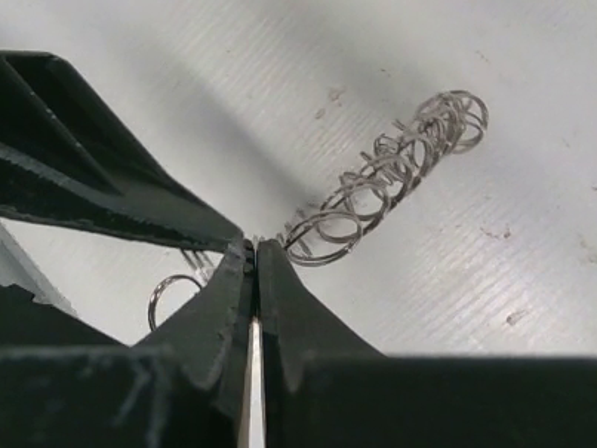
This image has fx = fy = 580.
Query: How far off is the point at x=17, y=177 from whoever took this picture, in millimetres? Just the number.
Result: 121
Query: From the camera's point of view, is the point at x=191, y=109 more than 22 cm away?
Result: yes
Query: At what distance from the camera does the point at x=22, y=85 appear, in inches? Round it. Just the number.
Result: 6
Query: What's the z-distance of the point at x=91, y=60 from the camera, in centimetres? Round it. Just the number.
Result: 33
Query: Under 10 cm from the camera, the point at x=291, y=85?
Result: no
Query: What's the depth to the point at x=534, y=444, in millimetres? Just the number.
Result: 33
